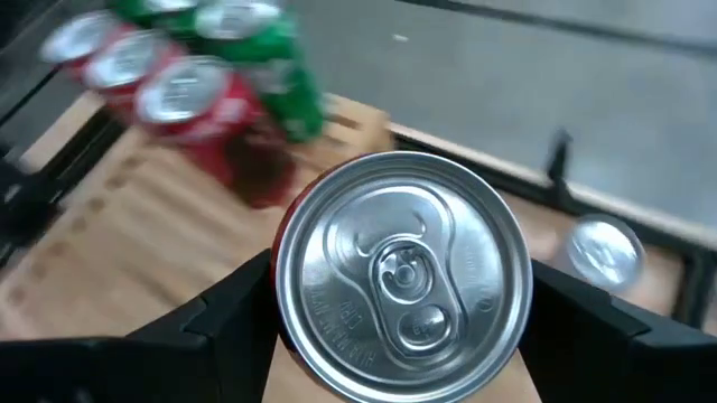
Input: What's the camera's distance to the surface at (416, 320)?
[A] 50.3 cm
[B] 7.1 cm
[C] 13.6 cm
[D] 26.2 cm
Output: B
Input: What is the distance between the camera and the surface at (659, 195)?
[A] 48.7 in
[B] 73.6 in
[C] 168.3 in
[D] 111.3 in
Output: A
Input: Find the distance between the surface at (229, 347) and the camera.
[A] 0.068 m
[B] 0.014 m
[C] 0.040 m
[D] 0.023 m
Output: A
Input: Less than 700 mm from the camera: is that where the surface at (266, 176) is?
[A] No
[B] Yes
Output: B
